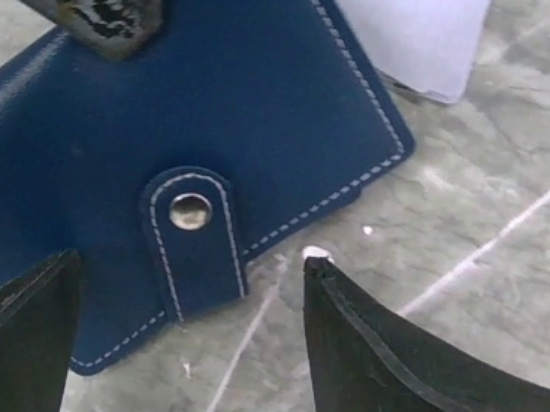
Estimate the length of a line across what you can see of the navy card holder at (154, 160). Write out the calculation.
Actual span ≈ 7.5 cm
Edge pixels: (50, 33), (233, 298)
Apparent span = √((233 - 50)² + (298 - 33)²) = 322 px
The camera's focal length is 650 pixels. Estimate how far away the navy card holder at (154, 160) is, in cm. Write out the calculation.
Depth = focal length · actual span / apparent span = 650 · 7.5 / 322 = 15.1 cm
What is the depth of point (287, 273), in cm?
17.7
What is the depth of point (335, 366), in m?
0.107
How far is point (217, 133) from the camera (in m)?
0.142
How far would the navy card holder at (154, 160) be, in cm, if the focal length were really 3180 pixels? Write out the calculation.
Depth = focal length · actual span / apparent span = 3180 · 7.5 / 322 = 74.1 cm
